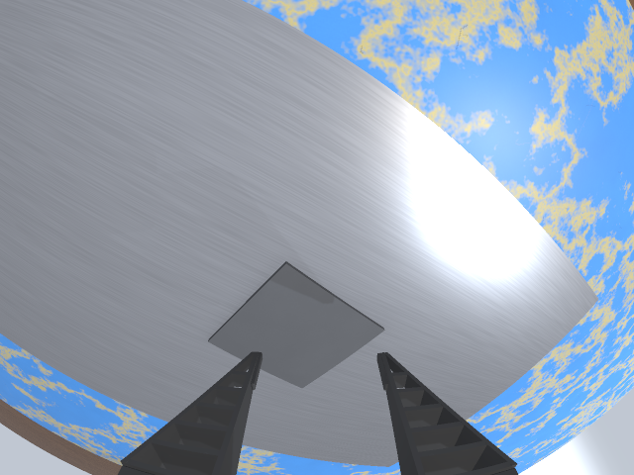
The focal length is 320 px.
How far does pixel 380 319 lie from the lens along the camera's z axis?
0.565 ft

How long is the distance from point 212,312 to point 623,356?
51.2cm

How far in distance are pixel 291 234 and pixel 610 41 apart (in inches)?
8.32

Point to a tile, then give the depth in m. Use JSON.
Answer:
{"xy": [295, 328], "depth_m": 0.168}

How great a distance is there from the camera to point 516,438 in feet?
1.078

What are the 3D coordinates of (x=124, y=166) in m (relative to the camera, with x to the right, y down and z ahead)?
(-0.085, -0.031, 0.120)

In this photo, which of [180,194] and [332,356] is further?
[332,356]

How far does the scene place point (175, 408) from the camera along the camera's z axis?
21.0 centimetres

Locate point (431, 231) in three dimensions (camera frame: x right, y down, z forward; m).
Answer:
(0.055, -0.003, 0.147)

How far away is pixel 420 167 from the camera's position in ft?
0.429

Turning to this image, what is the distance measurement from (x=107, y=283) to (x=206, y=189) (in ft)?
0.282

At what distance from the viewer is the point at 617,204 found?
148mm

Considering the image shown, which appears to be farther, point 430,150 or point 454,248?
point 454,248

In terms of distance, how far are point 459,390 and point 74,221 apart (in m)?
0.293

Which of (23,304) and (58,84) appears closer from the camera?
(58,84)

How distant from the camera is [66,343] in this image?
0.566 feet

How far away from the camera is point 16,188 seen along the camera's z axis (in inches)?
4.57

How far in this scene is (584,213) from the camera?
0.491 feet
